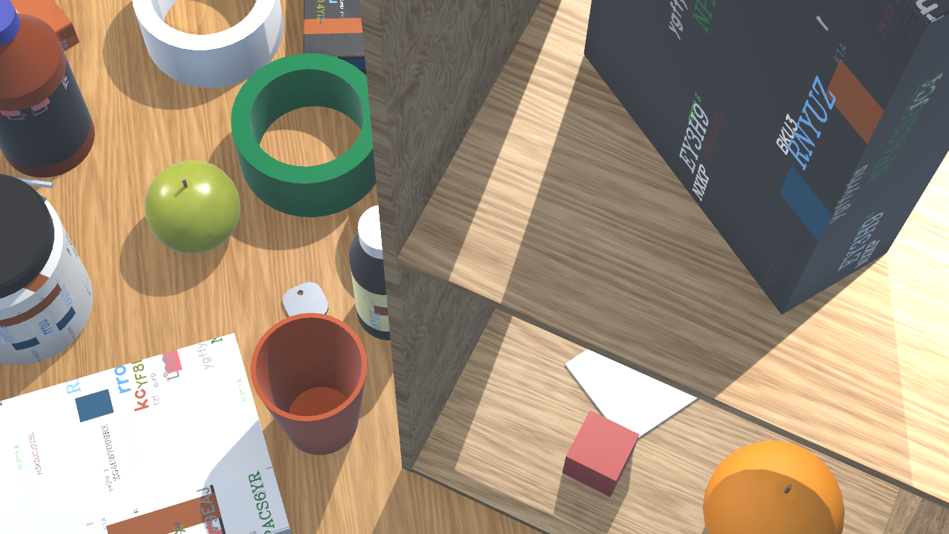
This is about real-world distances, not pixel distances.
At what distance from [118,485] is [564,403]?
11.18 inches

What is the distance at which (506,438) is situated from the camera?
3.110 ft

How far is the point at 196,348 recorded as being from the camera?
96.0cm

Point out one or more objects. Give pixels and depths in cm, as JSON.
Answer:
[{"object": "cup", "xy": [311, 380], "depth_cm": 95.4}, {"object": "block", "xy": [600, 453], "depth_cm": 90.9}]

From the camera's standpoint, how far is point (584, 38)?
71.5 centimetres

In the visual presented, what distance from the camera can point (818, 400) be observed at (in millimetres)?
638

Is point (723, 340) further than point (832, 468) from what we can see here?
No

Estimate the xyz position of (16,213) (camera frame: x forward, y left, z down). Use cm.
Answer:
(89.5, 27.5, -3.2)

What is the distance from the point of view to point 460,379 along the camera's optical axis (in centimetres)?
96.5

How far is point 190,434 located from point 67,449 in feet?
0.251

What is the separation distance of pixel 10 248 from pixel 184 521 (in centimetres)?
19.5

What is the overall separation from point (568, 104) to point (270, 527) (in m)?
0.358

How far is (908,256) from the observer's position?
2.192ft

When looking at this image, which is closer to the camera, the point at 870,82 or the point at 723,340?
the point at 870,82

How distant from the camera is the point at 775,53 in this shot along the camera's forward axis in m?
0.547

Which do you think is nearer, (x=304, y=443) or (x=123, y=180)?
(x=304, y=443)

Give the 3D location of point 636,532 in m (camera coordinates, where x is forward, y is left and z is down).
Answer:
(0.923, -0.100, 0.164)

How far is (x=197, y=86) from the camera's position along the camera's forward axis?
3.492 ft
